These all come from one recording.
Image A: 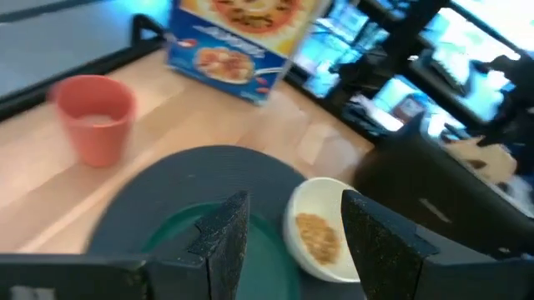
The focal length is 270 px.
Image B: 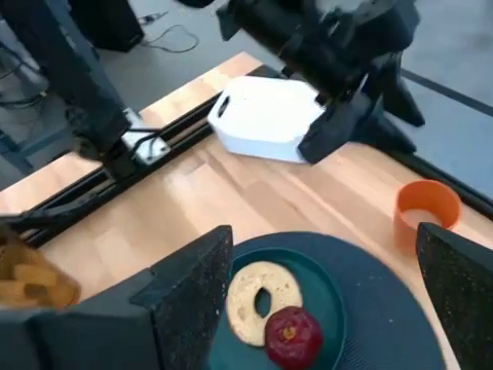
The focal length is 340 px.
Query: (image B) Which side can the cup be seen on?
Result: Right
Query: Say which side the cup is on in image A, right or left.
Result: Left
